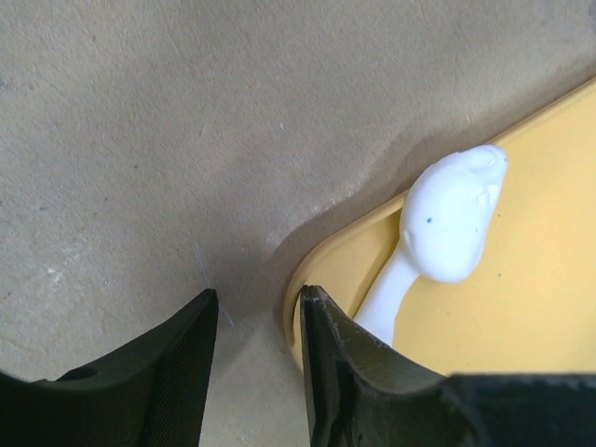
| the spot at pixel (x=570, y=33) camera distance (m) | 0.18 |
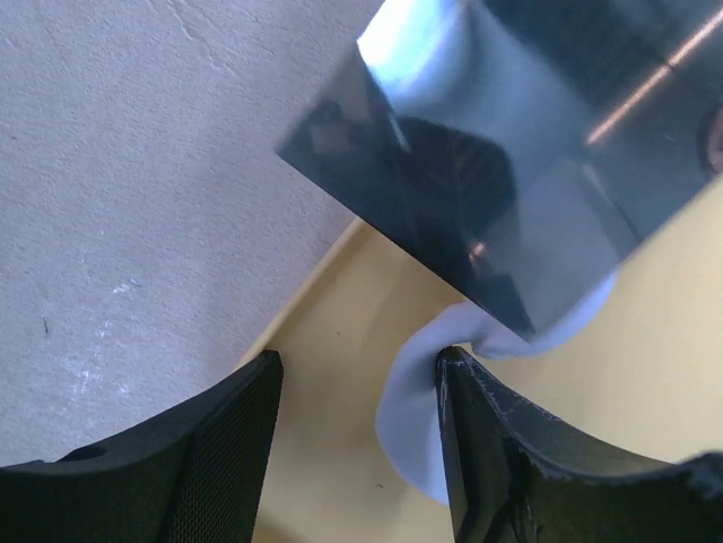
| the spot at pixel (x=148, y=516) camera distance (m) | 0.07 |
